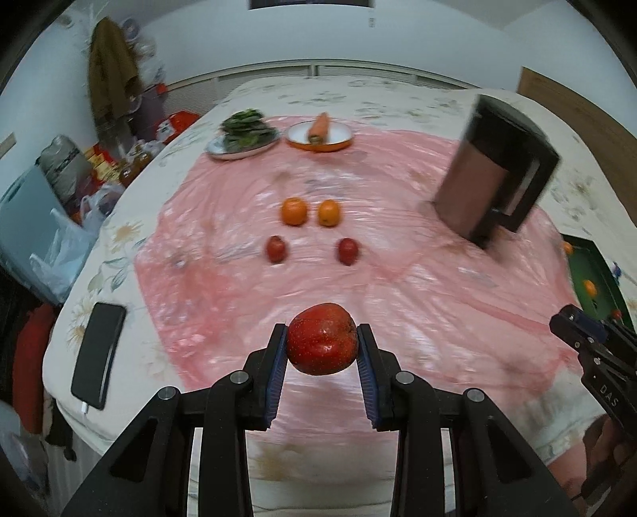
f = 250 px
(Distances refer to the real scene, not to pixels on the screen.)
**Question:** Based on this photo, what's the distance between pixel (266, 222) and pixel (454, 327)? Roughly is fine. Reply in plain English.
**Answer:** Roughly 30 cm in a straight line.

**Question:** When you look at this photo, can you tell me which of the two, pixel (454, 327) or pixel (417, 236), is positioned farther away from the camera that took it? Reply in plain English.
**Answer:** Pixel (417, 236) lies farther out.

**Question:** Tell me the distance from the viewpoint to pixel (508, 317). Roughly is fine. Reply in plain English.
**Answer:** I'd say 25 cm.

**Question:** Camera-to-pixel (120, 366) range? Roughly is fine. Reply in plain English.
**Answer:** I'd estimate 22 cm.

